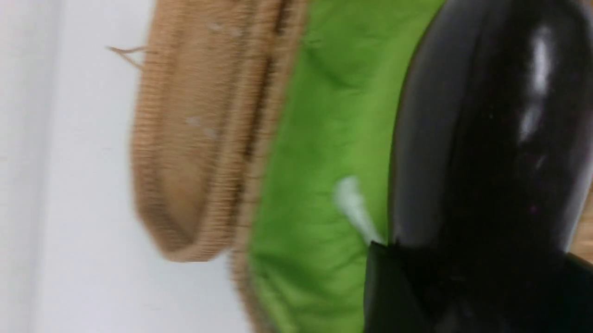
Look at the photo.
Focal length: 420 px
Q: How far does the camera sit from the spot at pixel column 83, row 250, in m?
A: approx. 0.44 m
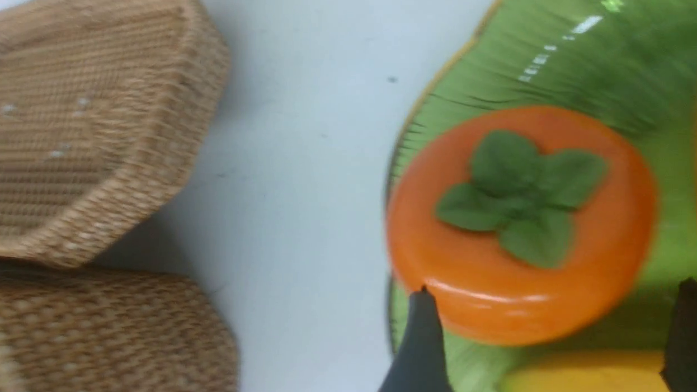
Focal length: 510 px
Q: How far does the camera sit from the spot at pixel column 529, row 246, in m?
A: approx. 0.16 m
